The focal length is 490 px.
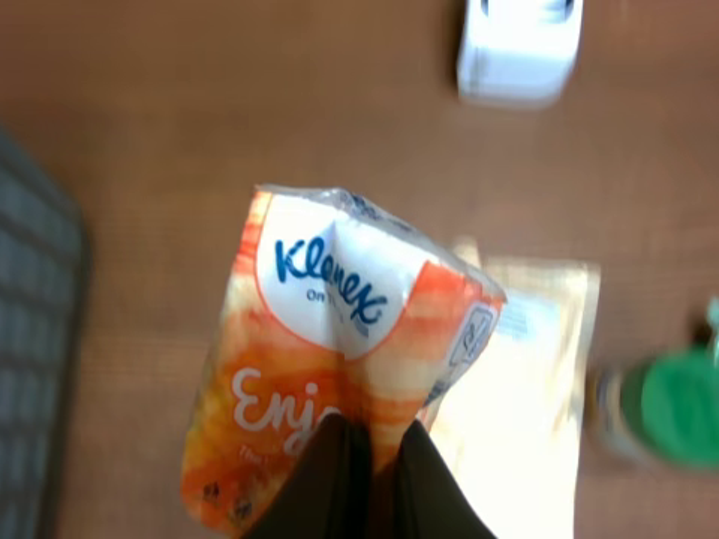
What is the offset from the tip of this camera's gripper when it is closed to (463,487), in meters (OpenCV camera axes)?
(0.066, 0.108, 0.217)

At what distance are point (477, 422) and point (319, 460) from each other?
0.888ft

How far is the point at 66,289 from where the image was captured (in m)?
0.336

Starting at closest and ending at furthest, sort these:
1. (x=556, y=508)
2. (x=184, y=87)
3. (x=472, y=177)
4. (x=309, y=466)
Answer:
(x=309, y=466)
(x=556, y=508)
(x=472, y=177)
(x=184, y=87)

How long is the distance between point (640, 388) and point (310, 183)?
28.0 centimetres

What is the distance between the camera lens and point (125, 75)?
1.442 ft

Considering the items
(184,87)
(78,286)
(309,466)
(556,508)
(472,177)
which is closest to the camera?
(309,466)

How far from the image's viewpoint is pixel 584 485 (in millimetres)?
341

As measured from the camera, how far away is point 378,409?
82mm

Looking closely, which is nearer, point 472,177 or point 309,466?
point 309,466

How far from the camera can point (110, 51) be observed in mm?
447

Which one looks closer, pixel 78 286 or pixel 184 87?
pixel 78 286

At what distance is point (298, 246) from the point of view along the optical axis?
9.3cm

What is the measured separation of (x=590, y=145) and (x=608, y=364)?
186mm

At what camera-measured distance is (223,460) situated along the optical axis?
0.331 feet

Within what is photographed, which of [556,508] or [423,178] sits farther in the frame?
[423,178]

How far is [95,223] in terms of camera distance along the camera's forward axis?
40.1cm

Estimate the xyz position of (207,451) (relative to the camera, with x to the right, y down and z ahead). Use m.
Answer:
(-0.032, 0.038, 0.102)

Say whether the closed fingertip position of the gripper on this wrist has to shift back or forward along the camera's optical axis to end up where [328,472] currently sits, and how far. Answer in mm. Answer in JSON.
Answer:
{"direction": "back", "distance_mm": 25}

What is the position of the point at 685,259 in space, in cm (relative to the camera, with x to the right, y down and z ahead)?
(26.4, -0.8, 38.4)

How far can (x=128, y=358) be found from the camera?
371mm

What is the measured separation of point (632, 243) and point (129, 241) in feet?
1.339

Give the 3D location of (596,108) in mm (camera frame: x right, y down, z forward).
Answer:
(210, -142, 423)

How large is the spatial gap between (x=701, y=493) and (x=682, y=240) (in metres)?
0.192

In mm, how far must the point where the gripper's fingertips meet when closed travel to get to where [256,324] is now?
32

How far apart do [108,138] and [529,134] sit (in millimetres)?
363

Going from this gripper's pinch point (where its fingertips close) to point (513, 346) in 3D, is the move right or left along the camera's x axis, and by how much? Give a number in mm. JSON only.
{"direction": "right", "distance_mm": 105}
